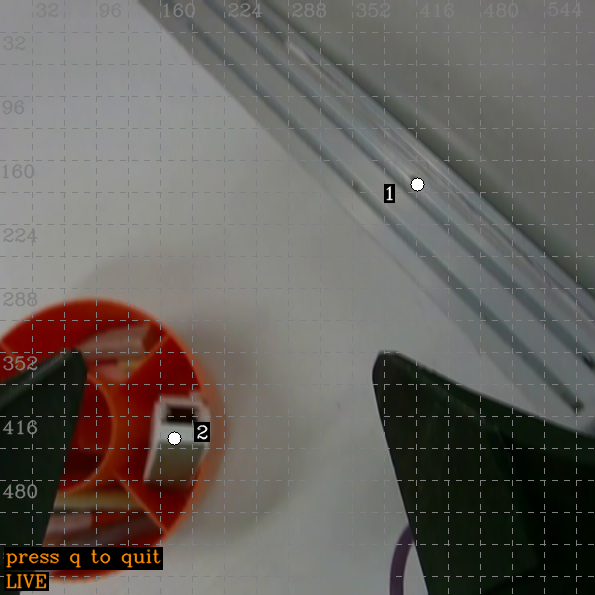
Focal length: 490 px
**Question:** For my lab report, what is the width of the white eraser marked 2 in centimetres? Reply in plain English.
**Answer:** 2.9 centimeters, roughly.

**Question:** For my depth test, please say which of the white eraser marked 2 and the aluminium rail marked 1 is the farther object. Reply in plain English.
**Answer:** The aluminium rail is more distant.

